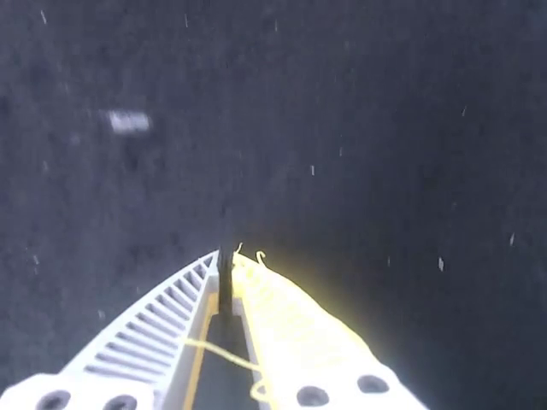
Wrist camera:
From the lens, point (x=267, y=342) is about 88 mm away.
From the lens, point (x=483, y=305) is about 137 mm away.
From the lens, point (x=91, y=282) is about 136 mm away.
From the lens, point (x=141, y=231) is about 138 mm away.
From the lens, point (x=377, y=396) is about 72 mm away.
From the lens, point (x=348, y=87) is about 146 mm away.
